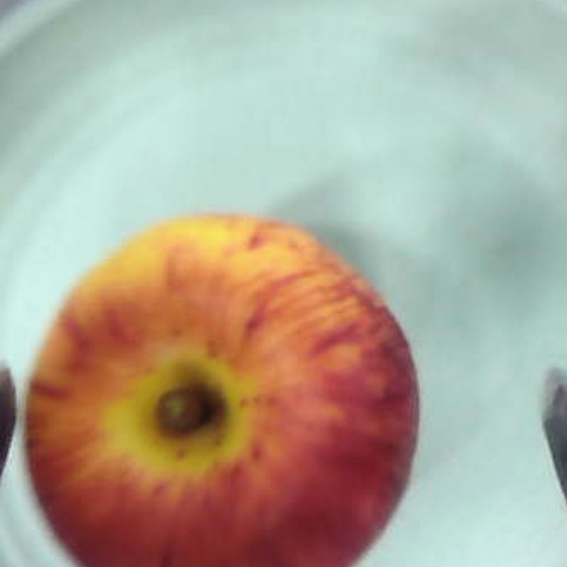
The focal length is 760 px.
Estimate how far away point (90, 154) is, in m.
0.196
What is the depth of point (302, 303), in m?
0.123
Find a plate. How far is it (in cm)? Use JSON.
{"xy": [385, 83], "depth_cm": 19.1}
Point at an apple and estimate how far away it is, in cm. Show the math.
Location: (224, 396)
Edge pixels: (68, 297), (370, 542)
Apparent span = sqrt((370 - 68)^2 + (542 - 297)^2) = 389 px
Real span: about 6.7 cm
Distance = focal length * real span / apparent span = 760 * 6.7 / 389 = 13.1 cm
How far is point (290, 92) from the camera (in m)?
0.193
